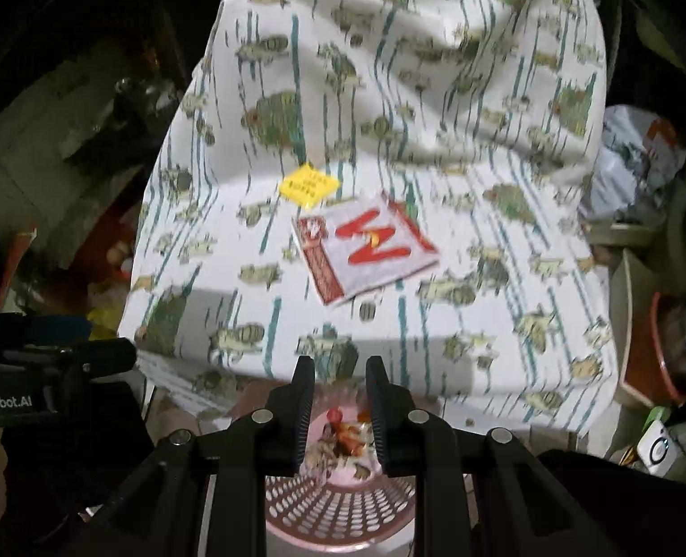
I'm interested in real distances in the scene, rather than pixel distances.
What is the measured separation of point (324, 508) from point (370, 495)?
78 millimetres

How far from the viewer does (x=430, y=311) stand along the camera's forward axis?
215mm

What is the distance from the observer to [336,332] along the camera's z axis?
0.21 meters

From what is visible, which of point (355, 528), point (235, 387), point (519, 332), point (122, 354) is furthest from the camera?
point (235, 387)

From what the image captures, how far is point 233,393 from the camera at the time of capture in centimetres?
38.7

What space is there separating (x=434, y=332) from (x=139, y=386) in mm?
629

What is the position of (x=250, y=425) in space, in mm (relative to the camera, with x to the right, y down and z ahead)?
(-28, 44, 71)

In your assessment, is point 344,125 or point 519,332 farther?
point 344,125

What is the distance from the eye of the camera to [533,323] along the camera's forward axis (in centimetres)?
19.6

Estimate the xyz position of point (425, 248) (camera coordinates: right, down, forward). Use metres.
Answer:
(0.072, -0.027, 0.235)

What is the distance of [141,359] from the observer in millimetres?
260

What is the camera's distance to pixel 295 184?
31.9 cm

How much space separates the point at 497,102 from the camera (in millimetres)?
271

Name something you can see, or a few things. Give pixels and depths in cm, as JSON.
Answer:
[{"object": "cloth", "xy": [475, 277], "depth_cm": 22.9}]

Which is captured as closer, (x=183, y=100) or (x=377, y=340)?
(x=377, y=340)

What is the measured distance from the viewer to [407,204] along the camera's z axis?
290 mm

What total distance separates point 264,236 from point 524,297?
0.867 ft

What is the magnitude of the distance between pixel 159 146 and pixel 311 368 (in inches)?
22.19
